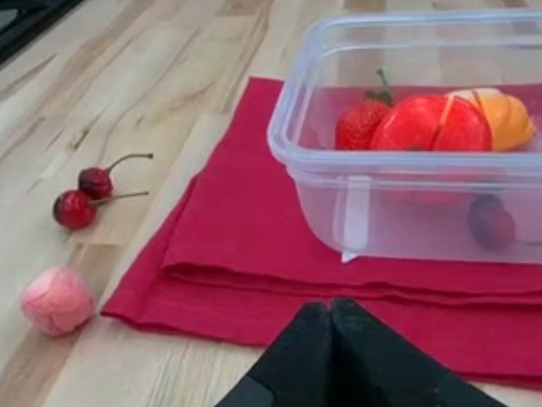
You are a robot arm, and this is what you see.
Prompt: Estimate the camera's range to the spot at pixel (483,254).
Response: It's roughly 27.6 centimeters from the lens.

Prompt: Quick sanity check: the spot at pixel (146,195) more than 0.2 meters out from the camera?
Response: yes

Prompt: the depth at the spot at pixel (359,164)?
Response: The depth is 24.5 centimeters.

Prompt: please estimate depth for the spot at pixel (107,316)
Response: The spot at pixel (107,316) sits about 27.5 centimeters away.

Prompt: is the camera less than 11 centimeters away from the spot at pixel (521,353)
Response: no

